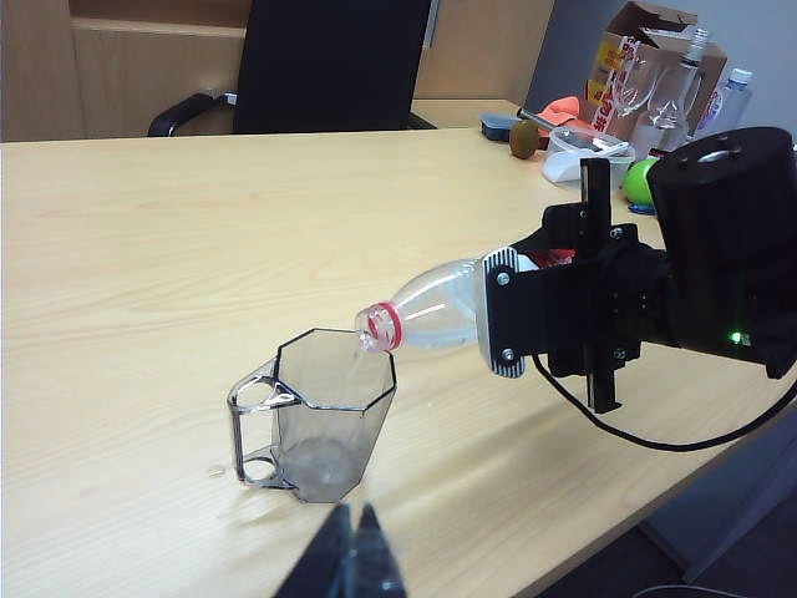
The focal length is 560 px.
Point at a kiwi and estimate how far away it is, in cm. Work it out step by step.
Pixel: (529, 135)
Opposite edges: (524, 120), (524, 158)
Apparent span = 158 − 120 = 38 px
Physical span ≈ 7.1 cm
Distance = focal length × physical span / apparent span = 560 × 7.1 / 38 = 104.6 cm
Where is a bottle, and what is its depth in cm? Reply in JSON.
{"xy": [430, 312], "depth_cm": 36.5}
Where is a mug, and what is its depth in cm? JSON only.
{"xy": [326, 417], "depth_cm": 34.3}
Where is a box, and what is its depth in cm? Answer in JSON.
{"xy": [629, 62], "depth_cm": 112.0}
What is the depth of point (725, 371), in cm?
63.0
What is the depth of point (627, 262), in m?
0.348
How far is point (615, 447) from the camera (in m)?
0.501
